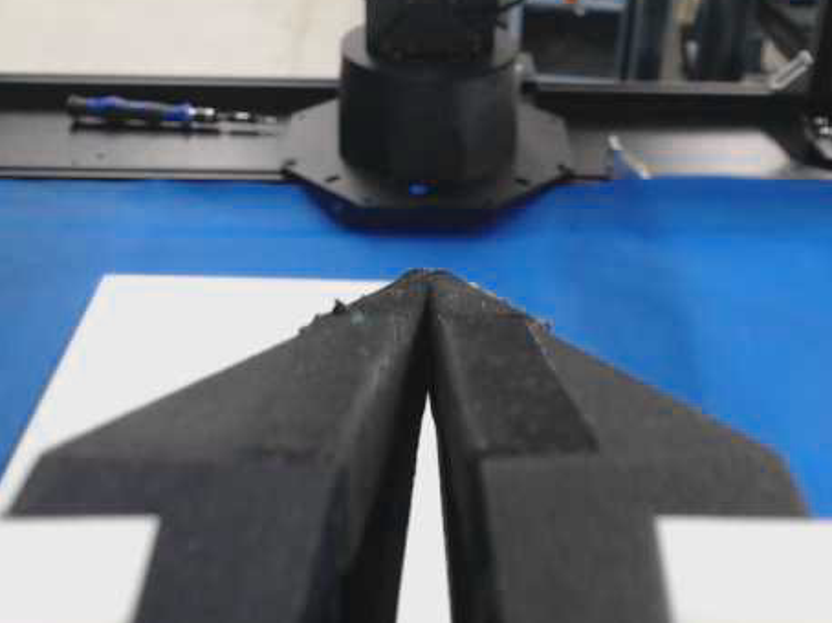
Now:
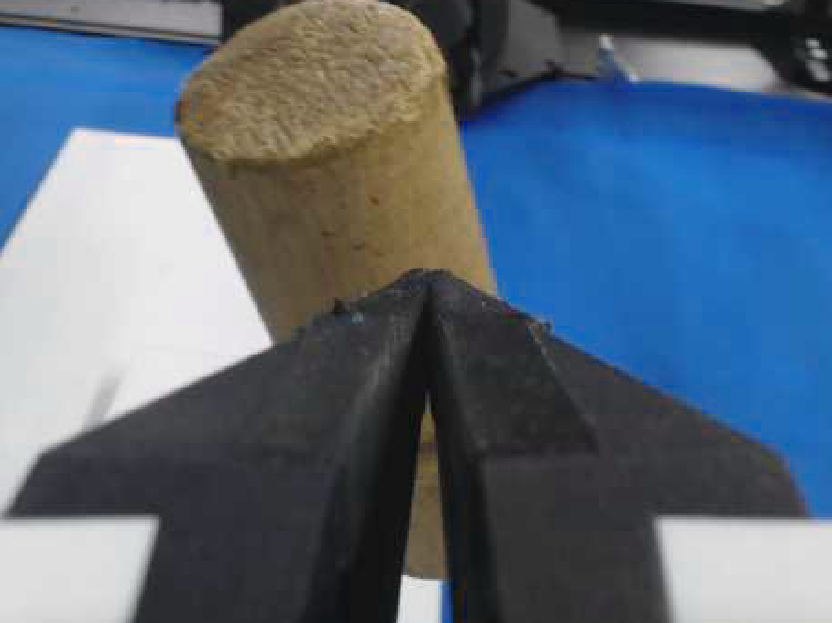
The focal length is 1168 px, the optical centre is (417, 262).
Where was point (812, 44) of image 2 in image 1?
[820, 122]
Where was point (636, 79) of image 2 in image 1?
[648, 175]
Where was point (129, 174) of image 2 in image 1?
[158, 316]
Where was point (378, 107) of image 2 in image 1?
moved
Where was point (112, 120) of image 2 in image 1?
[140, 262]
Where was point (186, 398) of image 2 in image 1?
on the gripper
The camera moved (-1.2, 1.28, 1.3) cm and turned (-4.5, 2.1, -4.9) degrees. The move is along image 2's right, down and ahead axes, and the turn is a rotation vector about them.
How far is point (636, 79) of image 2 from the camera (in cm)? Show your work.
In image 1: (648, 175)
Lens distortion: small
Without the rotation = (648, 175) rotated by (4.5, -2.1, 4.9) degrees = (616, 101)
Disparity in y = 101 - 79 = 22 px
Pixels from centre = 101 - 262 = -161 px
Depth = (focal length · move down - pixels from centre · move ahead) / disparity = (1168 · 1.28 - (-161) · 1.3) / 22 = (1495.04 - (-209.3)) / 22 = 1704.34 / 22 = 77.5 cm
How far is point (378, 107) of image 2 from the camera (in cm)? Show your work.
In image 1: it moved, so can't triangulate
Depth ≈ 16.6 cm
